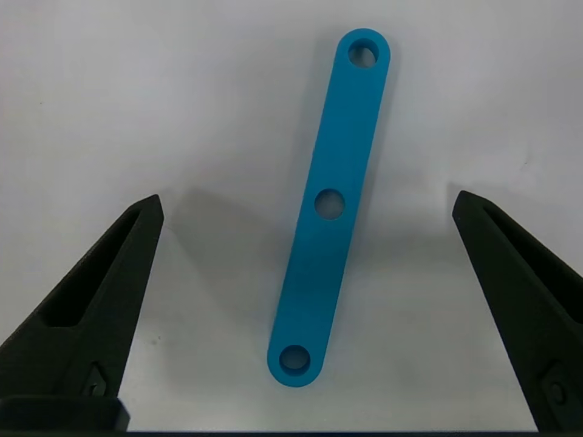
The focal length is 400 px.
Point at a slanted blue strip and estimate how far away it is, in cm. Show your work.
Pixel: (357, 82)
Endpoints: (288, 385), (370, 29)
Size in pixels = sqrt((370 - 288)^2 + (385 - 29)^2) = 365 px
True size ≈ 11.8 cm
Depth = focal length * true size / size in pixels = 400 * 11.8 / 365 = 12.9 cm
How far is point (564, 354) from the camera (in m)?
0.077
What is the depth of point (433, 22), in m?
0.137
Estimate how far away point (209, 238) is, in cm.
13.4
